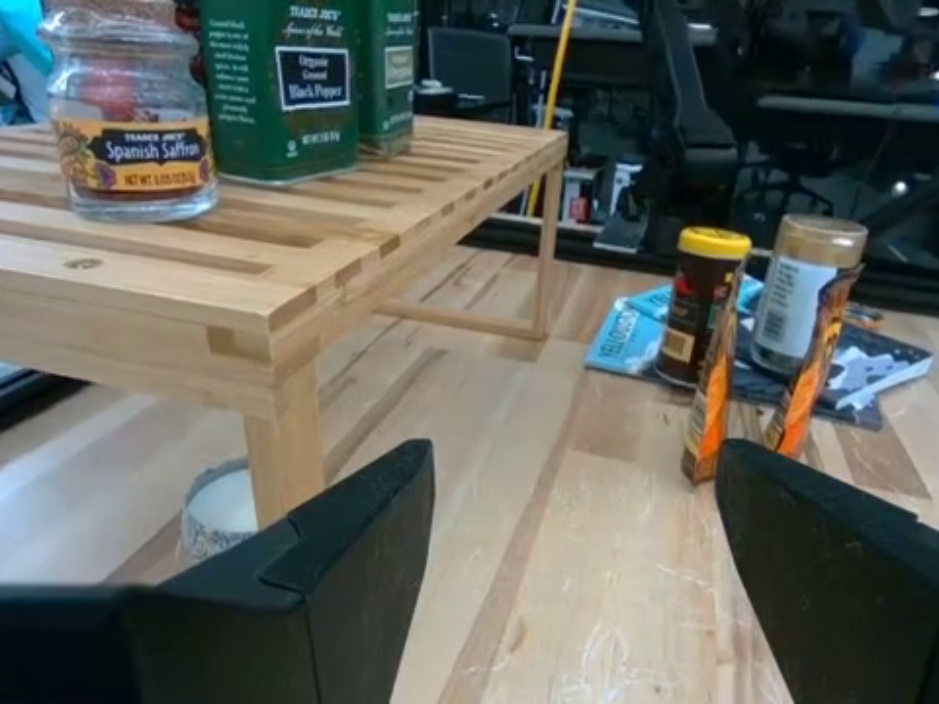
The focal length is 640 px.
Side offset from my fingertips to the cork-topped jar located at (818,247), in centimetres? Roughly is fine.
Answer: Looks like 21 centimetres right.
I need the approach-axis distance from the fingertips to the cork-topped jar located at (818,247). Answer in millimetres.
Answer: Estimated 354 millimetres.
